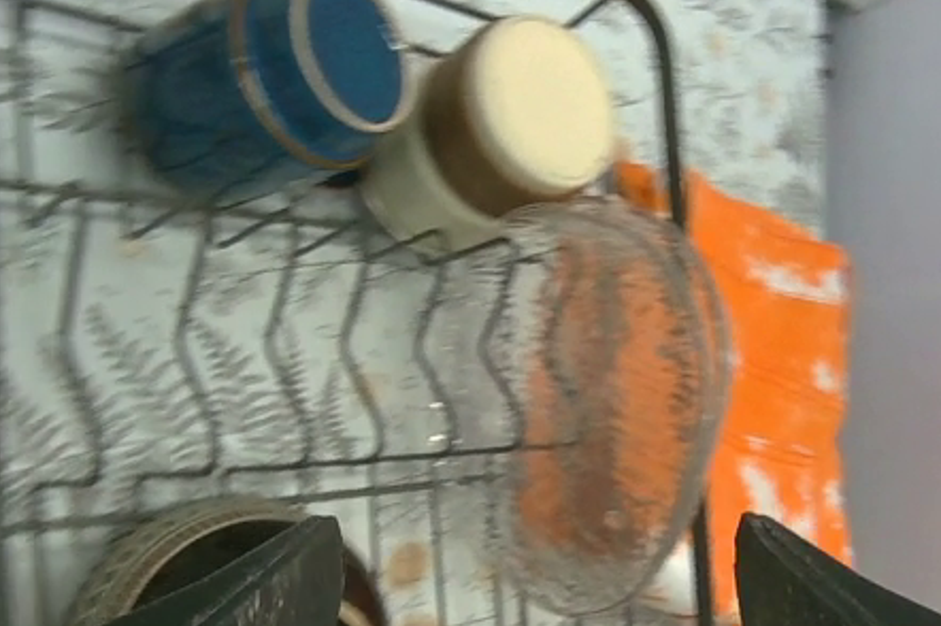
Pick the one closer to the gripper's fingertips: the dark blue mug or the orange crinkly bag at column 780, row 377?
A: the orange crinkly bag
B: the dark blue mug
B
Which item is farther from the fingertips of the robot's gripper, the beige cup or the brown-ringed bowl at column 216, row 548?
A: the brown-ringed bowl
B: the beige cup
B
